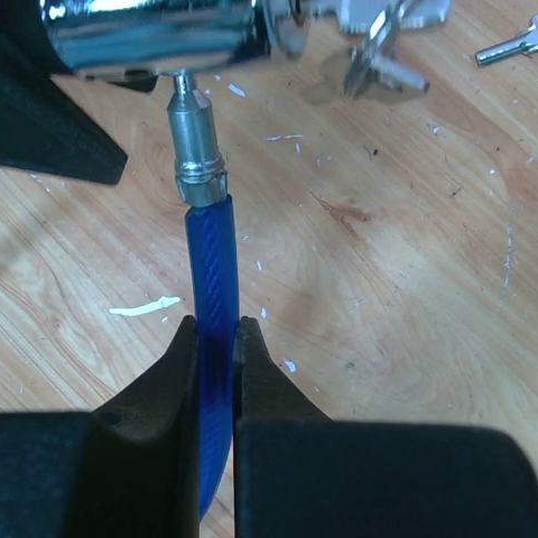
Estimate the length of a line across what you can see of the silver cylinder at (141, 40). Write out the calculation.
Real size ~ 4.3 cm
Edges: (50, 40), (305, 40)
Size in the image = 305 - 50 = 255 px
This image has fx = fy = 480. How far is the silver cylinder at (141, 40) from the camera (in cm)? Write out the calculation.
Depth = focal length * real size / size in the image = 480 * 4.3 / 255 = 8.1 cm
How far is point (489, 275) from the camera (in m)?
0.204
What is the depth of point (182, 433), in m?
0.064
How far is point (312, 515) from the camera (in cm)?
2.9
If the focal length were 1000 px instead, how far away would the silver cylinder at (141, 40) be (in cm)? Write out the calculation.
Depth = focal length * real size / size in the image = 1000 * 4.3 / 255 = 16.9 cm
